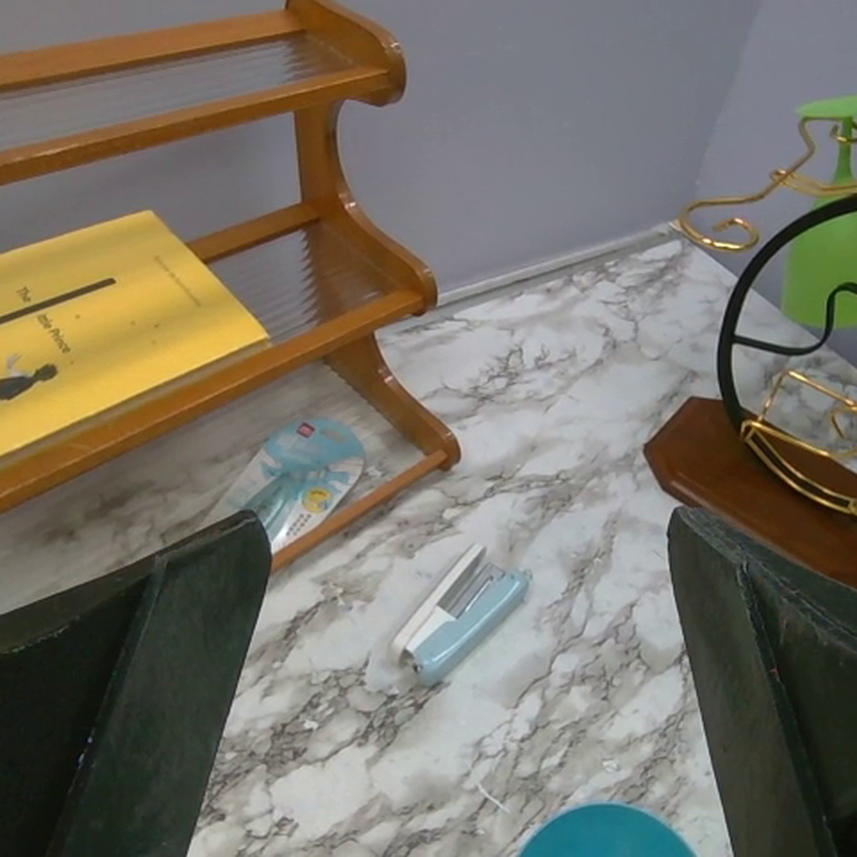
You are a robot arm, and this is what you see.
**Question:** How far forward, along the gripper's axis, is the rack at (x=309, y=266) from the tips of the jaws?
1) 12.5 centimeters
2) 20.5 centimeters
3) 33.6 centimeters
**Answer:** 3)

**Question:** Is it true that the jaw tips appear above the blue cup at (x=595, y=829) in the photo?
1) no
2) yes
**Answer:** 2)

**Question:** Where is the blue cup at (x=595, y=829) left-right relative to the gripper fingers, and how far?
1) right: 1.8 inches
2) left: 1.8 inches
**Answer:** 1)

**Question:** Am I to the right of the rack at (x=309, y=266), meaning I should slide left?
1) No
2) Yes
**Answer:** 2)

